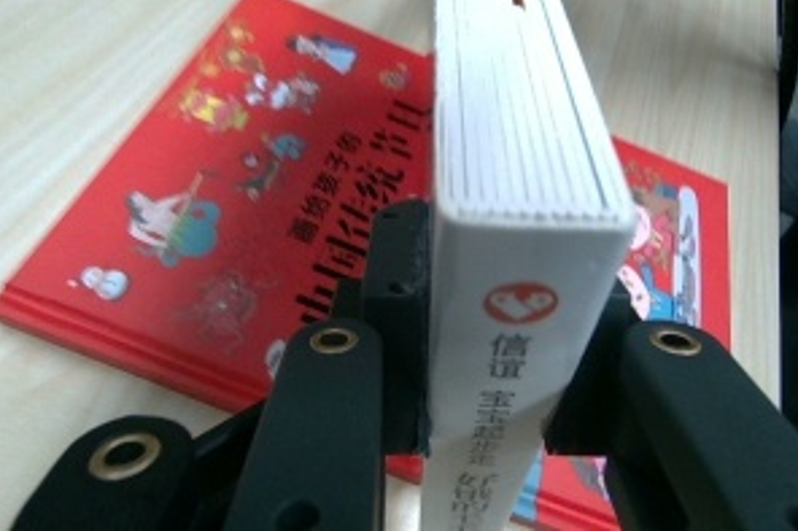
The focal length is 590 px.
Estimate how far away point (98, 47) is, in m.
0.244
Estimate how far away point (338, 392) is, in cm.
6.3
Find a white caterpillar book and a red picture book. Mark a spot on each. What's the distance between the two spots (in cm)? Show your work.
White caterpillar book: at (535, 211), depth ≈ 5.3 cm
Red picture book: at (198, 254), depth ≈ 19.6 cm
Gap across the image ≈ 8.6 cm
Depth gap = 19.6 − 5.3 = 14.3 cm
Total distance = √(gap across the image² + depth gap²) = √(8.6² + 14.3²) = 16.7 cm
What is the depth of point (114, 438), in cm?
5.9
